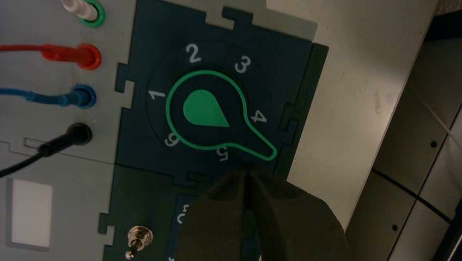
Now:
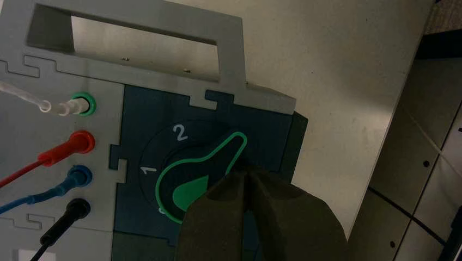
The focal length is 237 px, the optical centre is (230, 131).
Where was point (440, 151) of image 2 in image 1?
[449, 130]
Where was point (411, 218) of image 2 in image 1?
[416, 198]
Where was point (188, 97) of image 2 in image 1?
[204, 13]
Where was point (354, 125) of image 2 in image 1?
[366, 87]
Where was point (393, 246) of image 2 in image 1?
[395, 230]
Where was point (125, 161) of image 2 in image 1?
[132, 83]
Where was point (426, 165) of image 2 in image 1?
[433, 145]
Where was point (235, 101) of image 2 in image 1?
[253, 22]
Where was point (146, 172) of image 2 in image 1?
[154, 97]
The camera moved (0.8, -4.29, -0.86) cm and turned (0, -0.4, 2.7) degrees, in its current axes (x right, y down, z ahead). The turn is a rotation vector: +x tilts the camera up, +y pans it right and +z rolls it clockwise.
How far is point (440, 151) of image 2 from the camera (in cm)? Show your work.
Same point in image 1: (449, 130)
Lens distortion: small
Without the rotation = (449, 130) rotated by (0, 0.4, -2.7) degrees = (452, 120)
Disparity in y = 120 - 151 = -31 px
Pixels from centre = 120 - 131 = -11 px
Depth = (focal length × move down - pixels from centre × move ahead) / disparity = (237 × (-4.29) - (-11) × (-0.86)) / (-31) = (-1016.73 - 9.46) / (-31) = -1026.19 / (-31) = 33.1 cm
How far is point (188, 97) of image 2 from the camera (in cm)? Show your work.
Same point in image 1: (204, 13)
Lens distortion: small
Without the rotation = (204, 13) rotated by (0, 0.4, -2.7) degrees = (200, 14)
Disparity in y = 14 - 97 = -83 px
Pixels from centre = 14 - 131 = -117 px
Depth = (focal length × move down - pixels from centre × move ahead) / disparity = (237 × (-4.29) - (-117) × (-0.86)) / (-83) = (-1016.73 - 100.62) / (-83) = -1117.35 / (-83) = 13.5 cm
